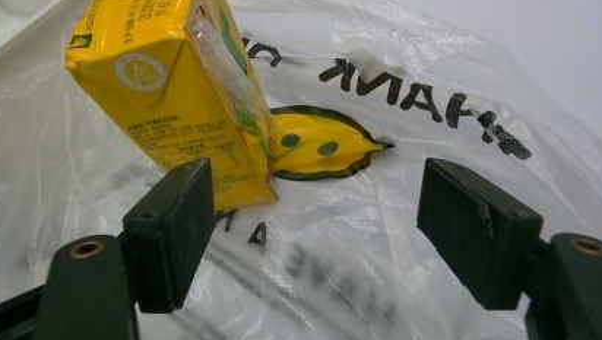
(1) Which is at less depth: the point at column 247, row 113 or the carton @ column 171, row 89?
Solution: carton @ column 171, row 89
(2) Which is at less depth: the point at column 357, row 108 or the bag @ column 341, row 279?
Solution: bag @ column 341, row 279
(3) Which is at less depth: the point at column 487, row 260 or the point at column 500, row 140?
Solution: point at column 487, row 260
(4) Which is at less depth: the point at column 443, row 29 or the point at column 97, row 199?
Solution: point at column 443, row 29
